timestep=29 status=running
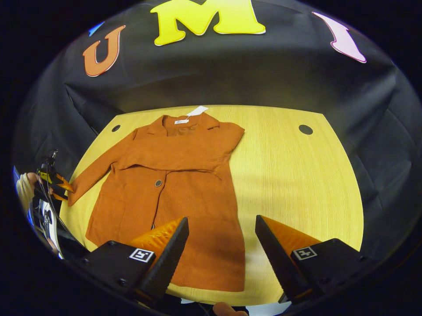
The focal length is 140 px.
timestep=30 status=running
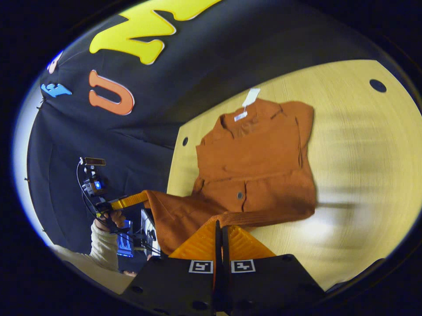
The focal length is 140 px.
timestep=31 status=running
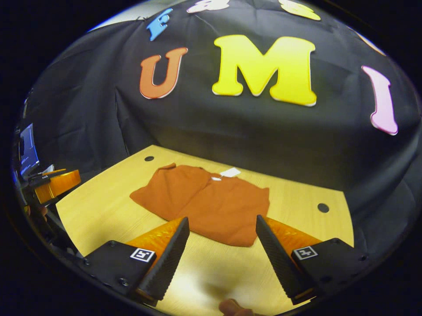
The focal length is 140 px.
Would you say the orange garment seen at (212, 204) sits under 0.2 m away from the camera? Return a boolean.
false
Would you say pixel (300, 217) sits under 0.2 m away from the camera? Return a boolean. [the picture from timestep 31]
false
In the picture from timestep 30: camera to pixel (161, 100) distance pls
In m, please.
0.526 m
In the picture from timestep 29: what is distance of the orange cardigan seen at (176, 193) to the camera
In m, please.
0.323 m
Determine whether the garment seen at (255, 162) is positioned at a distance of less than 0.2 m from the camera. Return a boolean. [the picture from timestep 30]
false
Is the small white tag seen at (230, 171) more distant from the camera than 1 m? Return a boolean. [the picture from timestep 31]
false
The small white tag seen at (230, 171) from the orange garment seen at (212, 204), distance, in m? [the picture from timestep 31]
0.247 m
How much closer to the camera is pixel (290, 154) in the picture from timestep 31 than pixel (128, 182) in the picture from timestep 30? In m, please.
0.606 m
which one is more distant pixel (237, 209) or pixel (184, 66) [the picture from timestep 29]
pixel (184, 66)
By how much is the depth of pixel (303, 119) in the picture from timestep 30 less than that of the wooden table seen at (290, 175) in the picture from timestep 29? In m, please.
0.049 m
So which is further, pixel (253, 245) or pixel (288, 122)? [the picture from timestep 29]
pixel (288, 122)
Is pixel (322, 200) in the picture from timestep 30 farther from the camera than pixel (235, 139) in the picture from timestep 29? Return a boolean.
false
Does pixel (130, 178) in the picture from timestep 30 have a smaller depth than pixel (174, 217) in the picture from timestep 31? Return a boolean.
false
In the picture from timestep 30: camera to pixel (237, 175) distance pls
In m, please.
0.388 m
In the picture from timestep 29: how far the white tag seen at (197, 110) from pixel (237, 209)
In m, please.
0.478 m
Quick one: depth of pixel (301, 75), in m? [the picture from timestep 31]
0.303 m
